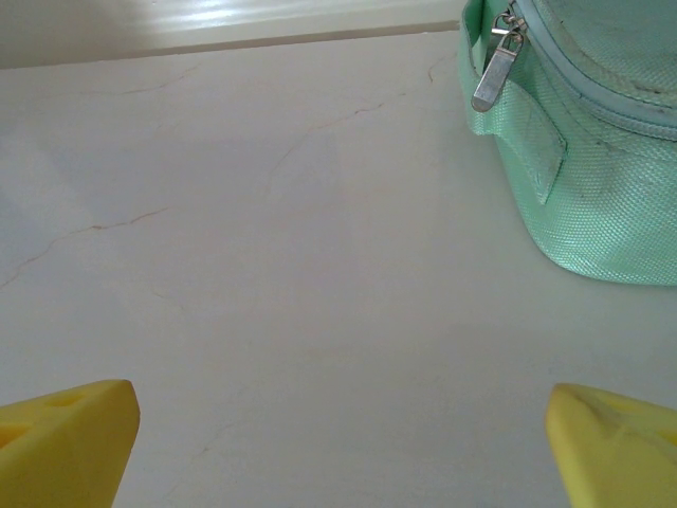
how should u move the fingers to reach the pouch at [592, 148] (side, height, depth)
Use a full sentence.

In the tool frame, the pouch at [592, 148] is offset from the fingertips by 0.088 m right, 0.040 m up and 0.079 m forward.

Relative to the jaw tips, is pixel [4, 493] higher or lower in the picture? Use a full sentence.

Pixel [4, 493] is lower in the picture.

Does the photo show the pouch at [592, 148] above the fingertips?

Yes.

